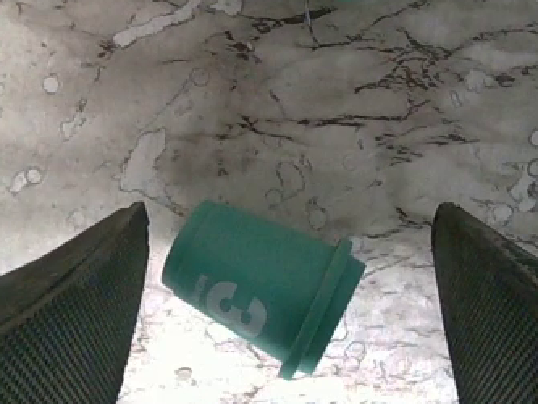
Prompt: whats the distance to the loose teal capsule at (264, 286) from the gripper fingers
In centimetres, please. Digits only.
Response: 1.5

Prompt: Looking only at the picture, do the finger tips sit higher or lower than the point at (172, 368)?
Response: higher

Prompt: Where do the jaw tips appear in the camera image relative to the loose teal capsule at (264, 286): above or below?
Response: above

